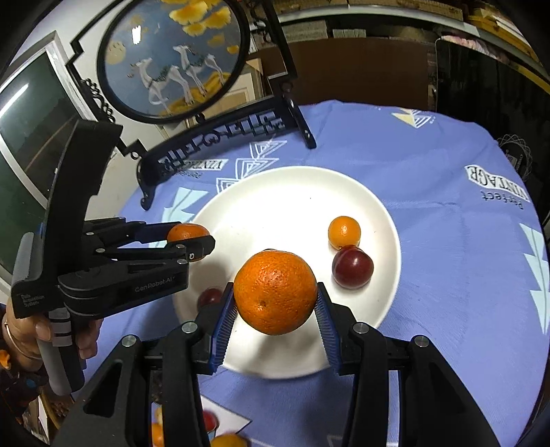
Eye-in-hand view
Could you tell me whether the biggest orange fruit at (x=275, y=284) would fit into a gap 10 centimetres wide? Yes.
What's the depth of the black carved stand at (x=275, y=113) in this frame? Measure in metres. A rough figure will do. 0.37
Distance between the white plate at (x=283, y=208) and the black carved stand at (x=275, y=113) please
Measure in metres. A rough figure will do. 0.22
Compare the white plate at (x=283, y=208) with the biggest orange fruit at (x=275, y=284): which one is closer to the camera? biggest orange fruit
